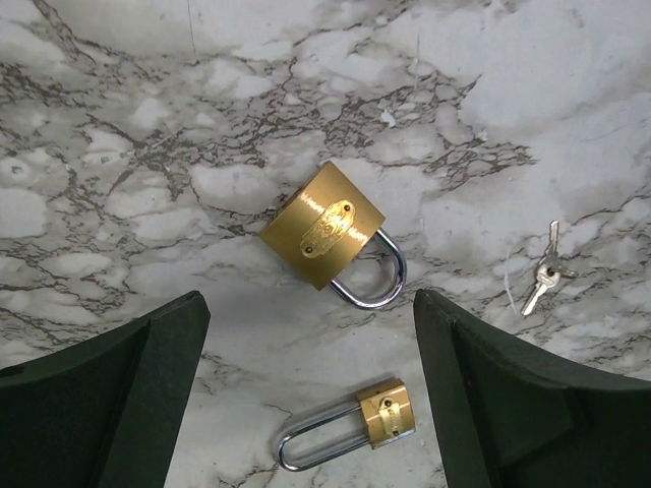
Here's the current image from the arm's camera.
the small brass padlock at 386,413 left or right of hand: right
jaw tips to the large brass padlock at 326,229 forward along the gripper's pointing direction (cm): 4.2
the large brass padlock at 326,229 sideways correction (cm; count right as positive): +0.6
